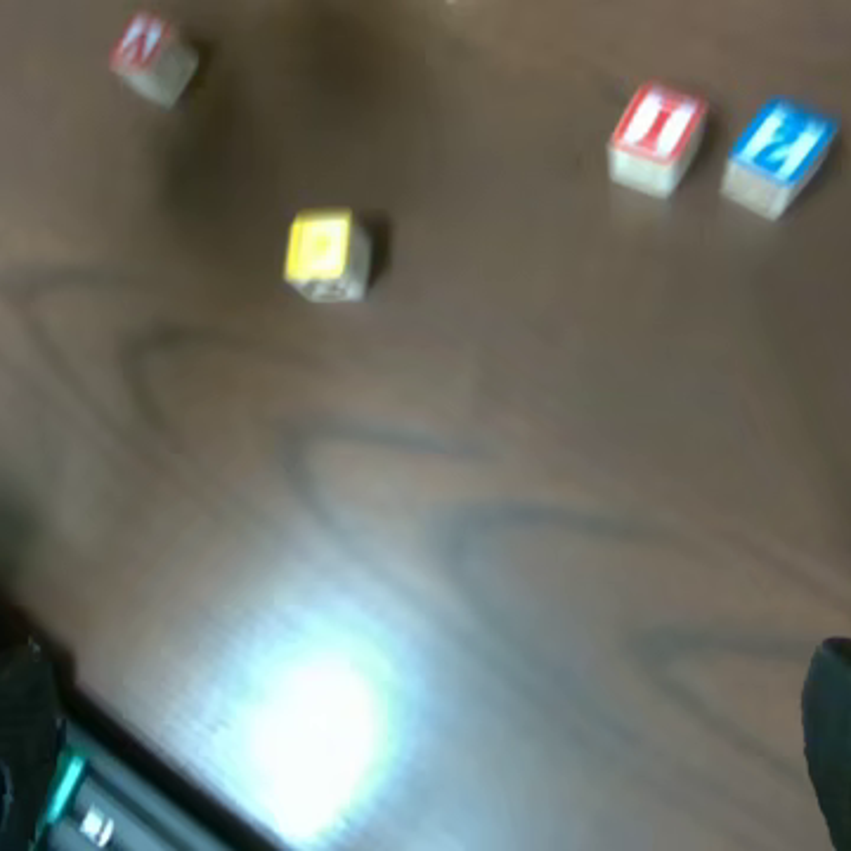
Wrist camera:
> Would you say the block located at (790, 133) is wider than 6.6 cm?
No.
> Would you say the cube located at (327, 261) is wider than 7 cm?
No.
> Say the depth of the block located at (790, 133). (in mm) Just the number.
312
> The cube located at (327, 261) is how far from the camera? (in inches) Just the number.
14.2
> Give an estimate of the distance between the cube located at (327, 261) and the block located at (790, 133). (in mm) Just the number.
206
